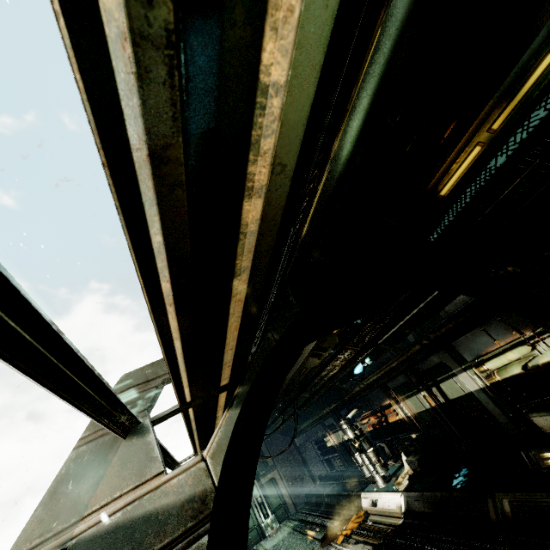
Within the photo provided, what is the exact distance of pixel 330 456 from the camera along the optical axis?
16.5 meters

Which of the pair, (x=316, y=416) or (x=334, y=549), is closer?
(x=334, y=549)

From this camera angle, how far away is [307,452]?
59.2ft

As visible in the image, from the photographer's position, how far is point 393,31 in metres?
1.44

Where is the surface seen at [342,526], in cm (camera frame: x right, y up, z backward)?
(245, -913, -998)

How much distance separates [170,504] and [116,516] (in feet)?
1.07

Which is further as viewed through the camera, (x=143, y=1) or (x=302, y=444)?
(x=302, y=444)

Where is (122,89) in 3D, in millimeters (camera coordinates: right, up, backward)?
(-288, 350, -520)

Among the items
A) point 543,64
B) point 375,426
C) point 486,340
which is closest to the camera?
point 543,64

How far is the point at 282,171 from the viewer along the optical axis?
88 centimetres

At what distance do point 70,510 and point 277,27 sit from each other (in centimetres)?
266

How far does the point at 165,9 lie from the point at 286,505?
21.1 meters

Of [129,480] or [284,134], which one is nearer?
[284,134]

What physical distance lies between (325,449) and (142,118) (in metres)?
20.1

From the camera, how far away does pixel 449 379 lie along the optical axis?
796cm

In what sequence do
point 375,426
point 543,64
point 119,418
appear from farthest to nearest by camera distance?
point 375,426 → point 543,64 → point 119,418

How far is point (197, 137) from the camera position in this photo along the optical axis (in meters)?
0.66

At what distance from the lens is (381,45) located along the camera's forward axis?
1469mm

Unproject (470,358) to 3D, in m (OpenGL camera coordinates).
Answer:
(5.12, -2.19, -7.20)

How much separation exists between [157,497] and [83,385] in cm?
117

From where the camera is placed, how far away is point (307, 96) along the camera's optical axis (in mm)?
729

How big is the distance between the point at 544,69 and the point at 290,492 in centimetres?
2063

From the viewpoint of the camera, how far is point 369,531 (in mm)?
8547
